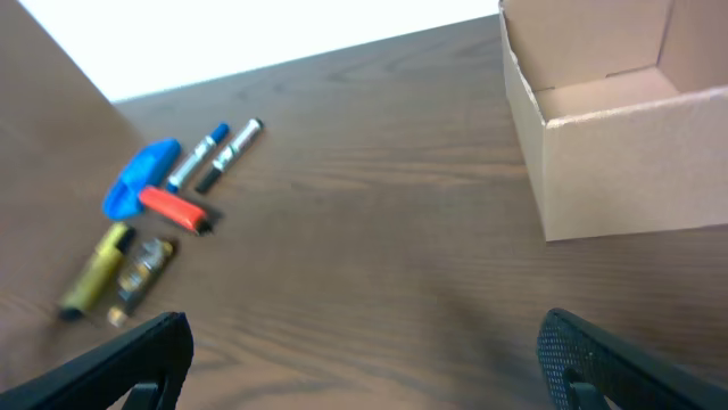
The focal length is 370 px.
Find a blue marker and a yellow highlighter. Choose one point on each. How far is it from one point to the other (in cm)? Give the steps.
Blue marker: pixel (183, 172), depth ≈ 48.9 cm
Yellow highlighter: pixel (82, 296), depth ≈ 37.7 cm
Gap in the image plane ≈ 14.7 cm
Depth gap = 48.9 - 37.7 = 11.2 cm
Distance = sqrt(gap in the image plane^2 + depth gap^2) = sqrt(14.7^2 + 11.2^2) = 18.5 cm
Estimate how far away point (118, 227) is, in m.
0.438
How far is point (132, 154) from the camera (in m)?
0.635
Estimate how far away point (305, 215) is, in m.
0.362
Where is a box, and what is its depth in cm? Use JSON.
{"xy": [615, 63], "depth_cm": 33.5}
